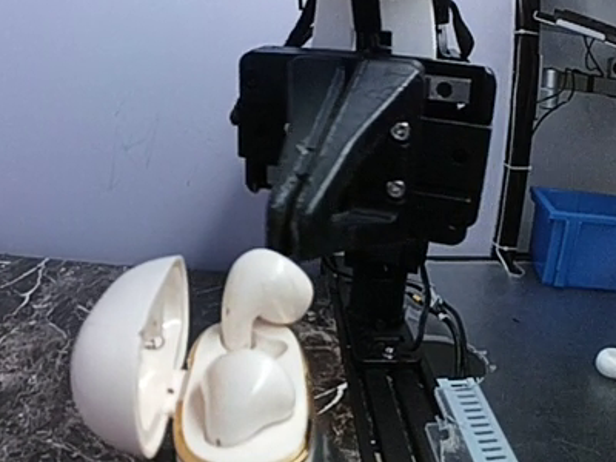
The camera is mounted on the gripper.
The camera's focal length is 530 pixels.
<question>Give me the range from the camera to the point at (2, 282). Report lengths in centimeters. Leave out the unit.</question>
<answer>62.0</answer>
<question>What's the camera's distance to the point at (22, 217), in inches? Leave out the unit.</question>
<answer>30.5</answer>
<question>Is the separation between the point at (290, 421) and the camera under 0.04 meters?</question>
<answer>No.</answer>
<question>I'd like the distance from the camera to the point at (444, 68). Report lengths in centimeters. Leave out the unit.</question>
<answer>19.0</answer>
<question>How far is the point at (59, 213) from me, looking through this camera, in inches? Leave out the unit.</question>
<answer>30.5</answer>
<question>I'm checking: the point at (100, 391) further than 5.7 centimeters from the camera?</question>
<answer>Yes.</answer>
